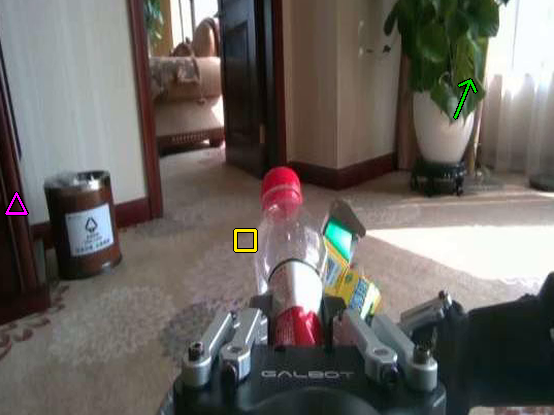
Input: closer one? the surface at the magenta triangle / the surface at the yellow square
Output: The surface at the magenta triangle.
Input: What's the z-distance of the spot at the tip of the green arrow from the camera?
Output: 5.4 ft.
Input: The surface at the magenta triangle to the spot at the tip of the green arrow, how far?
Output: 6.3 ft.
